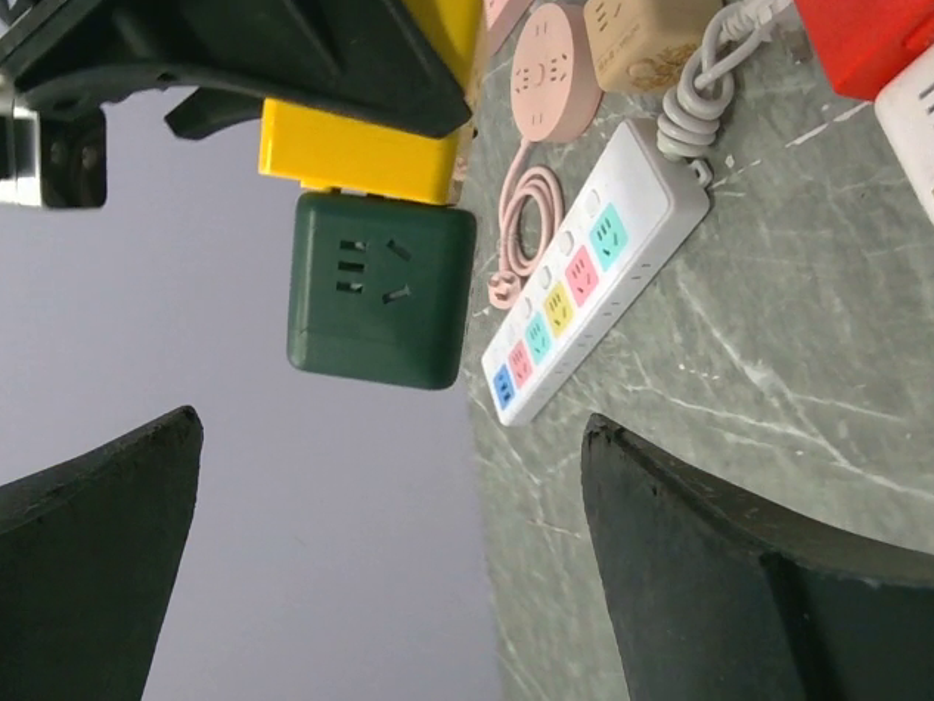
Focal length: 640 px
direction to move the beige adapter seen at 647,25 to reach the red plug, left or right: right
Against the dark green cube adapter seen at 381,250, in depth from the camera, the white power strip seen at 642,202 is farther.
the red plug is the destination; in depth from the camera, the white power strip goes closer
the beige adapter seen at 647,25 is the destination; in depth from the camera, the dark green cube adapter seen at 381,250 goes farther
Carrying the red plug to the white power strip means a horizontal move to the left in the frame.
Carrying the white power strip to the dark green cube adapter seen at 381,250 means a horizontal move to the left in the frame.
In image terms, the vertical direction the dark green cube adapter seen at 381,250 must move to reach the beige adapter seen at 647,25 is up.
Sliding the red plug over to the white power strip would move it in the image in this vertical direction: down.
